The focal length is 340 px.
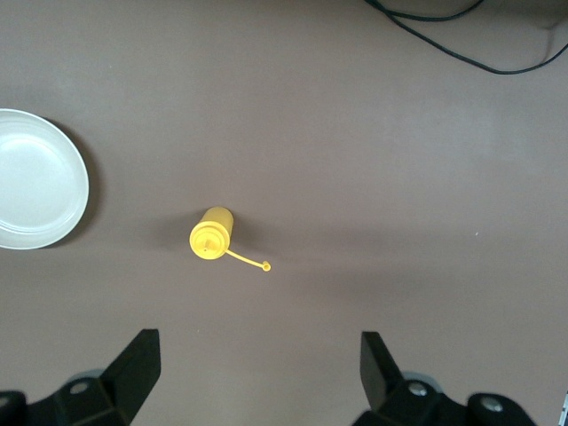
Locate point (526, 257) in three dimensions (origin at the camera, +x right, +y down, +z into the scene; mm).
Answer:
(443, 80, 626)

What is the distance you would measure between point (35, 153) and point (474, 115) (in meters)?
0.687

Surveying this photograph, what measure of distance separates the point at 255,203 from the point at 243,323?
0.207 metres

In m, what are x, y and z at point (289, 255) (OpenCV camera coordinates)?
(0.006, 0.067, 0.572)

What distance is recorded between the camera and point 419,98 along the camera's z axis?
1.814 ft

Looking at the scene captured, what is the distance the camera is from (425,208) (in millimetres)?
586

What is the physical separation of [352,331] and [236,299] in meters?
0.215

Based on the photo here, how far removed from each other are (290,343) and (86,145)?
0.460m

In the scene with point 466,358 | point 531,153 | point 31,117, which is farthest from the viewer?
point 466,358

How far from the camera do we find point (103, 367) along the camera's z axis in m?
0.571

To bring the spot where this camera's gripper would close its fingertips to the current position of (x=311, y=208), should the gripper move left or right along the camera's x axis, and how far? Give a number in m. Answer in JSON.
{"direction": "right", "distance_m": 0.053}

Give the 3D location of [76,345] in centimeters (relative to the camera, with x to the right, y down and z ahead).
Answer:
(-34.4, 21.6, 55.9)

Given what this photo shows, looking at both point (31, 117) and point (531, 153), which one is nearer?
point (31, 117)

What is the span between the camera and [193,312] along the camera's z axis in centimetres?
57.2

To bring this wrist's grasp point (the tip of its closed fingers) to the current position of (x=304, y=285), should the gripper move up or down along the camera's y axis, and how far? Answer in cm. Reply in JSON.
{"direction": "down", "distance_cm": 6.0}

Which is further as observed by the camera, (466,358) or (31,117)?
(466,358)

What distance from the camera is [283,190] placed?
552 millimetres

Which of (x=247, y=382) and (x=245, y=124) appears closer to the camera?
(x=245, y=124)

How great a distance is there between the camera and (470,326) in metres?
0.637

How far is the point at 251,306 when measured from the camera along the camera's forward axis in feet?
1.906

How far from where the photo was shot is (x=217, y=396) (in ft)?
1.980

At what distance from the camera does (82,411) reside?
3.74 inches

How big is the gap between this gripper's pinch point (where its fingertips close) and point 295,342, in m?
0.468

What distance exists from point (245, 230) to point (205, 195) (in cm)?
8.4

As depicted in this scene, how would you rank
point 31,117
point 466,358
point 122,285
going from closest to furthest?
point 31,117 → point 122,285 → point 466,358

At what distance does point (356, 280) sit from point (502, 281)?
281 mm

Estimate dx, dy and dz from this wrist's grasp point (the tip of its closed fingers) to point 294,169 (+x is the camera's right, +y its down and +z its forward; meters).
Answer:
(0.023, -0.132, 0.385)
